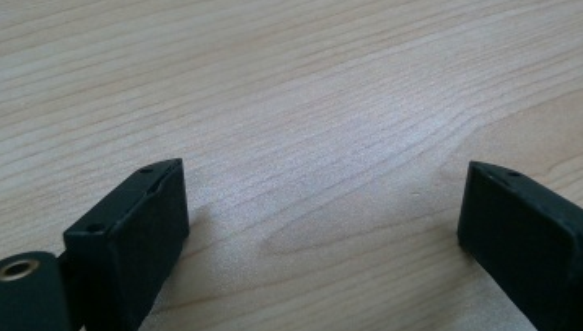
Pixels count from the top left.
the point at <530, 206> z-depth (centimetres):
6.9
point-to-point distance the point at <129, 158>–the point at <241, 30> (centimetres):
6.7
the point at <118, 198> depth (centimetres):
7.1
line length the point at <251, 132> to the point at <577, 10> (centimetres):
14.8
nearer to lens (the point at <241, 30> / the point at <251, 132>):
point at <251, 132>
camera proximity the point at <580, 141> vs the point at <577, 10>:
point at <580, 141>
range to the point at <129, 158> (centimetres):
11.4
